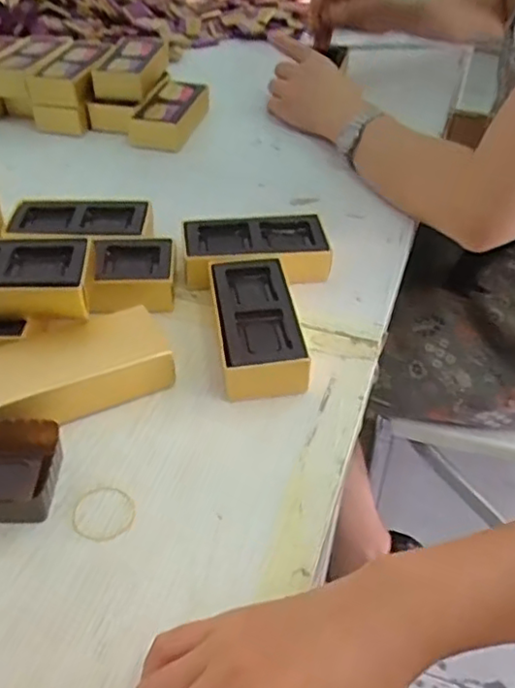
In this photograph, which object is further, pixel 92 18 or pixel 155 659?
pixel 92 18

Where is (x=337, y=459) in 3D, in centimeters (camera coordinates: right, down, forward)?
(4.8, 7.0, 39.7)

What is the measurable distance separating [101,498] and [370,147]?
42.1cm

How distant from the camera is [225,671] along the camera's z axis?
9.97 inches

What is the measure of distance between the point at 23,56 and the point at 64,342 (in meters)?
0.47

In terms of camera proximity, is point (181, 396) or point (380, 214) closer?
point (181, 396)

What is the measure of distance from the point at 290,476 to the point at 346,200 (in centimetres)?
31.0

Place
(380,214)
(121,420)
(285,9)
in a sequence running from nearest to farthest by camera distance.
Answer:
(121,420) → (380,214) → (285,9)

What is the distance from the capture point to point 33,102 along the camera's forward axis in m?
0.70

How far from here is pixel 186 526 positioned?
0.36 metres

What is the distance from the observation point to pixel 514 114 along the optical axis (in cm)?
52.9

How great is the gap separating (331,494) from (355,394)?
3.15 inches

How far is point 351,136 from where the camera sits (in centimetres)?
62.8

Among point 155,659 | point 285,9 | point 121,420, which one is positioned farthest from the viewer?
point 285,9

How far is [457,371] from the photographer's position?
0.74 meters

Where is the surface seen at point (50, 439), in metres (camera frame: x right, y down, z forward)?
(-0.123, 0.056, 0.387)

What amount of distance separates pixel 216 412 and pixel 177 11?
802 mm

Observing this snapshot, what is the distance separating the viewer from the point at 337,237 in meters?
0.56

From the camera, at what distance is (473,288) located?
76.5 centimetres

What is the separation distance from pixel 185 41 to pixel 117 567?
31.58 inches

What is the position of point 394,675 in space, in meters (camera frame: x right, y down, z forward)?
(0.054, 0.132, 0.265)

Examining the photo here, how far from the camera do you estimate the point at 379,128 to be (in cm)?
62.3

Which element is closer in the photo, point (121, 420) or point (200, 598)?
point (200, 598)
